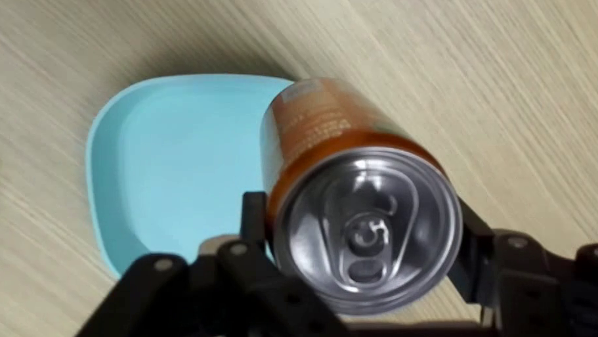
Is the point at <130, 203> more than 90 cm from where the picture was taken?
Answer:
No.
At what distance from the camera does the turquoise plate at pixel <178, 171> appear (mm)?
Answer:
358 mm.
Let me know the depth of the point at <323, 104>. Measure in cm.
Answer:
17.1 cm.
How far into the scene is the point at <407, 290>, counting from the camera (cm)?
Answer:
14.6 cm.
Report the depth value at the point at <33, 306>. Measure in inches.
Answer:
15.5 in.
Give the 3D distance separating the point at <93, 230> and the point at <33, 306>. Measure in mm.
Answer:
96 mm.
